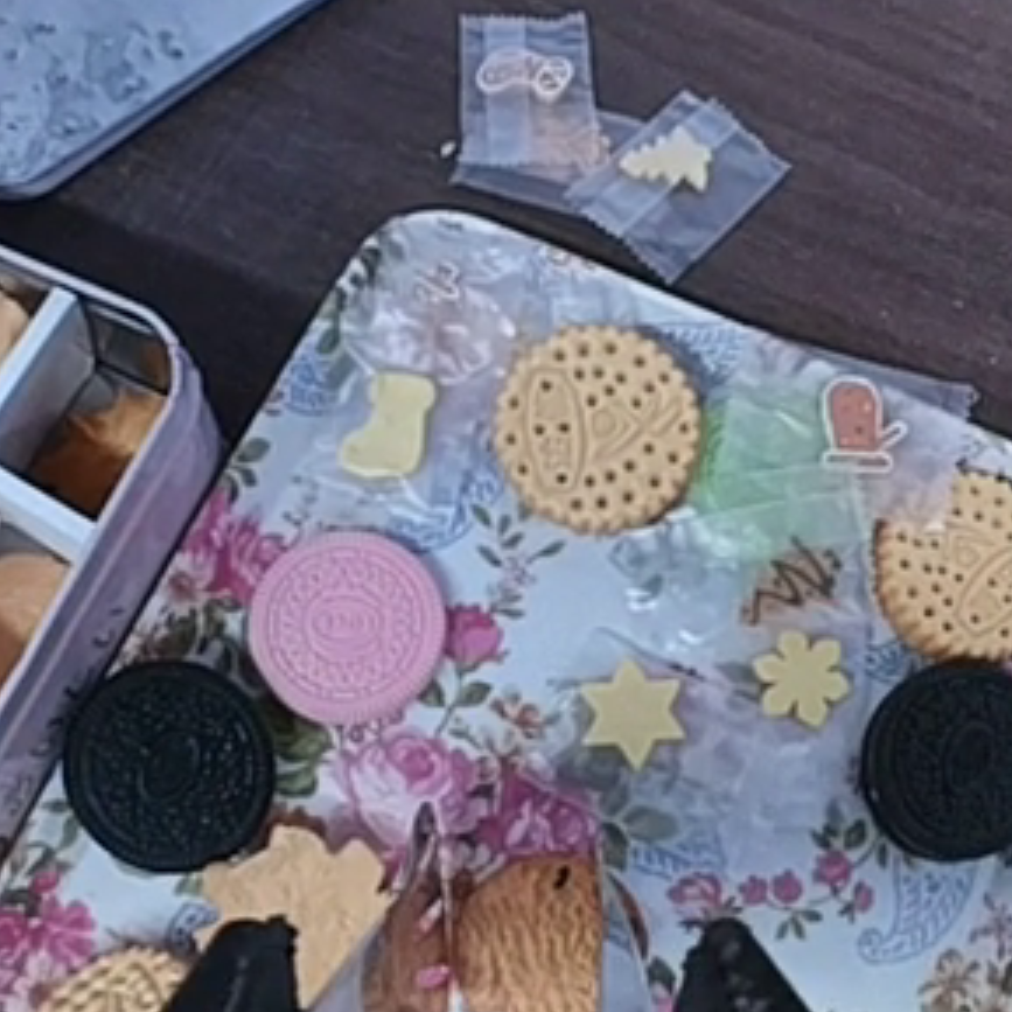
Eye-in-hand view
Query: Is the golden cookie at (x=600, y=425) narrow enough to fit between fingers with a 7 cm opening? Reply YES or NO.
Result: YES.
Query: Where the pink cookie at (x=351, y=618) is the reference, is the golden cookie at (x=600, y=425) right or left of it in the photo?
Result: Right.
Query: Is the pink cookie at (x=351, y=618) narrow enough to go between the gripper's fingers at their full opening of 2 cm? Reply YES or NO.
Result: NO.
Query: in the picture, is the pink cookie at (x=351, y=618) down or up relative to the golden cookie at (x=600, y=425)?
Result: Down.
